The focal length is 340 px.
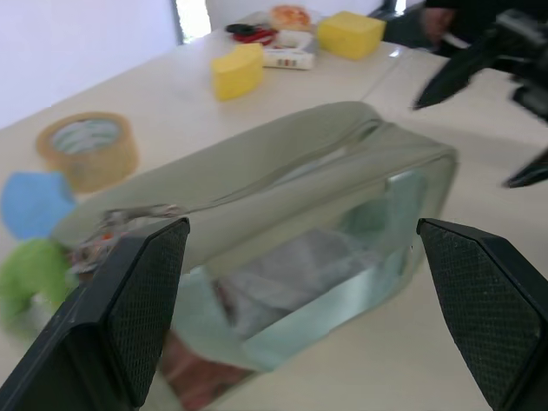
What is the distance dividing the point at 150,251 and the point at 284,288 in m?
0.149

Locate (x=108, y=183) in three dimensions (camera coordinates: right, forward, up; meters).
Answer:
(-0.196, 0.405, 0.026)

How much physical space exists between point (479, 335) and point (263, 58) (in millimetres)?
611

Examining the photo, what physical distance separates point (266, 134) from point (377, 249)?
11.2cm

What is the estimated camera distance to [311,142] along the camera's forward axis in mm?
241

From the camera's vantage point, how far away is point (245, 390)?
24.7cm

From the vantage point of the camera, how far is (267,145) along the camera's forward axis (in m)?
0.239

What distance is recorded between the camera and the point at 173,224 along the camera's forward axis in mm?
93

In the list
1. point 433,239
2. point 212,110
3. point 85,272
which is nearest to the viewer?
point 433,239

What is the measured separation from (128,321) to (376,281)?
0.217m

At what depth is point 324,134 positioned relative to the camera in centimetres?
24.3

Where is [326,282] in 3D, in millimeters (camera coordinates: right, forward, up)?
(35, 228, -51)

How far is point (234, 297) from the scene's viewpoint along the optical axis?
0.642ft

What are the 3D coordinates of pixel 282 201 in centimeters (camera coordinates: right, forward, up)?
(0.5, 18.1, 0.2)

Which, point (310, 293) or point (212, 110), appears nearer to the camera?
point (310, 293)

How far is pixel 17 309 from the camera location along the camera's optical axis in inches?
6.79

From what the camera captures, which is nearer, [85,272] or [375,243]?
[85,272]

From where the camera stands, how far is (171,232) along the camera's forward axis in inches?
3.54

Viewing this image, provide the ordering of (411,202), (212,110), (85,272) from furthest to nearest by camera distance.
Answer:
(212,110) → (411,202) → (85,272)

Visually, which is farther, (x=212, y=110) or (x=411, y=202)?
(x=212, y=110)

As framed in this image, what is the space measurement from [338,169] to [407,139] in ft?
0.201

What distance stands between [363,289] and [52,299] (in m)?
0.191

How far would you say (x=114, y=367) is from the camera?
61mm
